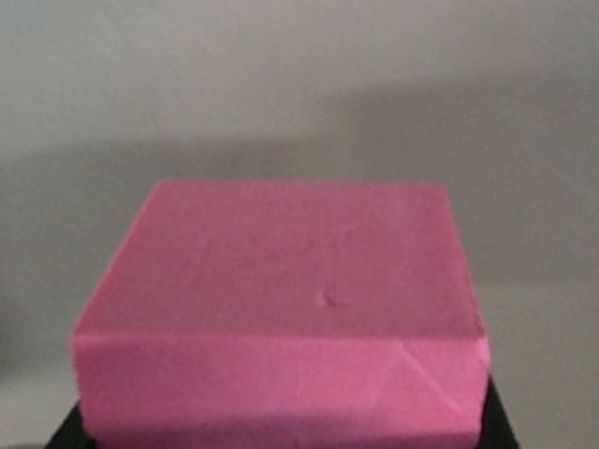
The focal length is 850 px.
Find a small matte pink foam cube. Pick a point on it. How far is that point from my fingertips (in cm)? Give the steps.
Where the fingertips would meet: pixel (295, 431), depth ≈ 16.4 cm
Small matte pink foam cube: pixel (282, 343), depth ≈ 12.0 cm
Ahead = object depth - fingertip depth = 12.0 - 16.4 = -4.4 cm
Right of the fingertips ≈ 0.1 cm
Down from the fingertips ≈ -2.9 cm
Distance = √(ahead² + right² + down²) = √((-4.4)² + 0.1² + (-2.9)²) = 5.3 cm
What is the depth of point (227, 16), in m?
0.23
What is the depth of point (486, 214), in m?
0.24
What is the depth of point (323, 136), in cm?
23.5
